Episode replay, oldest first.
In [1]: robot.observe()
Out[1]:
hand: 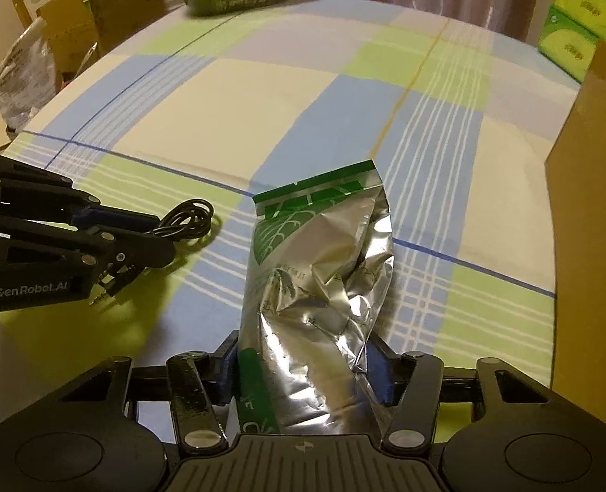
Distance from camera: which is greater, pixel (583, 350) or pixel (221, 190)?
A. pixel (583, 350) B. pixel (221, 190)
B. pixel (221, 190)
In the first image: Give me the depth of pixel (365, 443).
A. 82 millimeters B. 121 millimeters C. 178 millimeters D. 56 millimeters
D. 56 millimeters
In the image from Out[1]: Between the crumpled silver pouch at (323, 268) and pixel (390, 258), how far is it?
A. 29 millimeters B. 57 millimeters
A. 29 millimeters
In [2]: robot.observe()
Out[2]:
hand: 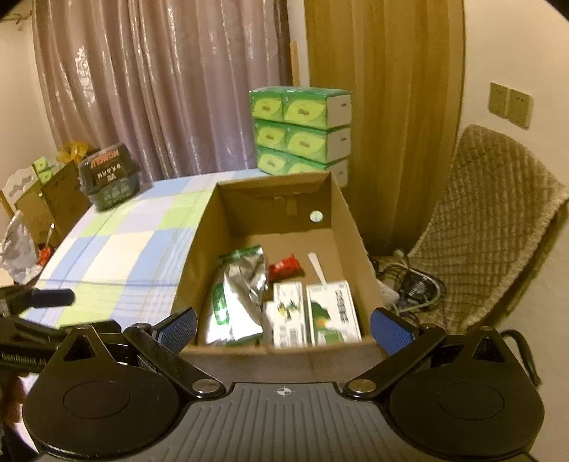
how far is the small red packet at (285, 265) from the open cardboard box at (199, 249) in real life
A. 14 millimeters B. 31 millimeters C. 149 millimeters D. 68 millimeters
C. 149 millimeters
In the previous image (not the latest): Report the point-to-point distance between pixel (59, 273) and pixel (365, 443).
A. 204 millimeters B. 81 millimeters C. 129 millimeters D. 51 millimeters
C. 129 millimeters
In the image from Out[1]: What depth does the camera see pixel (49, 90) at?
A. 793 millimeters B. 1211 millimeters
A. 793 millimeters
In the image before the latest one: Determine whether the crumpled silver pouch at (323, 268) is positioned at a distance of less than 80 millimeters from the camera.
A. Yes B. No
B. No
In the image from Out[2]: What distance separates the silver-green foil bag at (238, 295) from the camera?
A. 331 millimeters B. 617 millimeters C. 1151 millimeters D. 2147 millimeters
A. 331 millimeters
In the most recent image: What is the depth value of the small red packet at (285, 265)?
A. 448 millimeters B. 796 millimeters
A. 448 millimeters
